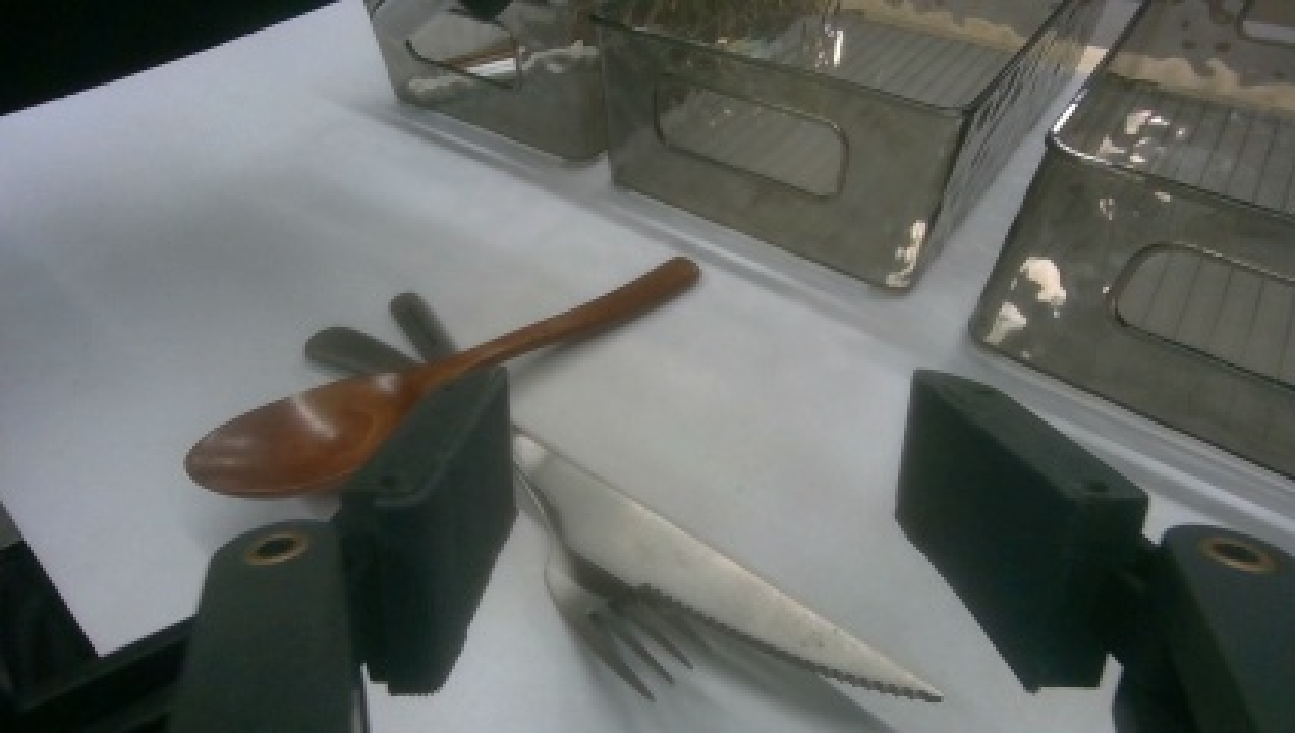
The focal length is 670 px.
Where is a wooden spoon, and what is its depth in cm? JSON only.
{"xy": [285, 450], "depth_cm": 18.1}
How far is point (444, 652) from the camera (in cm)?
7.3
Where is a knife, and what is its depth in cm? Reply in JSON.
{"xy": [612, 529], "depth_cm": 18.0}
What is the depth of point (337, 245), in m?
0.296
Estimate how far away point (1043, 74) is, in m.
0.285
